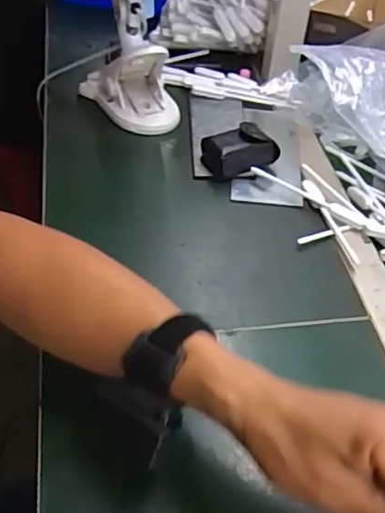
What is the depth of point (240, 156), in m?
0.62
